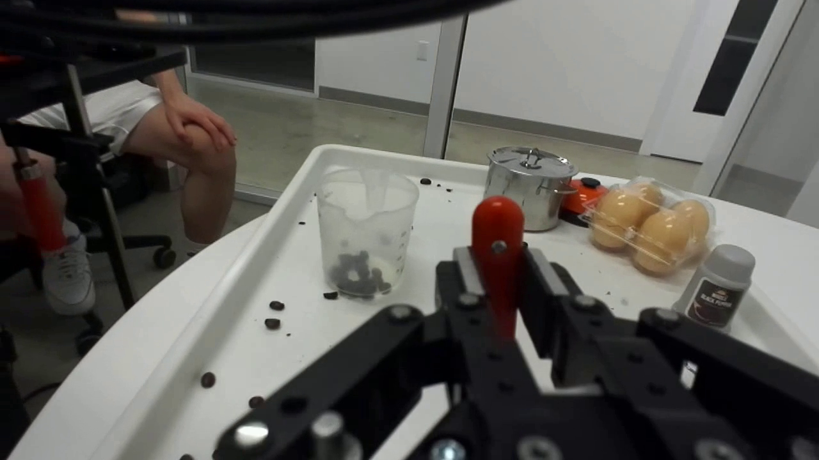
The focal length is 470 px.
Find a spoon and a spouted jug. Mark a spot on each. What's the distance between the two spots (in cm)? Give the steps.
Spoon: at (499, 221), depth ~ 16.3 cm
Spouted jug: at (368, 236), depth ~ 34.4 cm
Offset across the image ~ 6.2 cm
Depth offset = 34.4 - 16.3 = 18.1 cm
Straight-line distance = sqrt(offset across the image**2 + depth offset**2) = sqrt(6.2**2 + 18.1**2) = 19.1 cm
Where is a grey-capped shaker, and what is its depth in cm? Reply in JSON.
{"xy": [720, 287], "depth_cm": 37.3}
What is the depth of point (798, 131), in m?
1.013
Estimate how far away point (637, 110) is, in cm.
283.9
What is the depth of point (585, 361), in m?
0.111
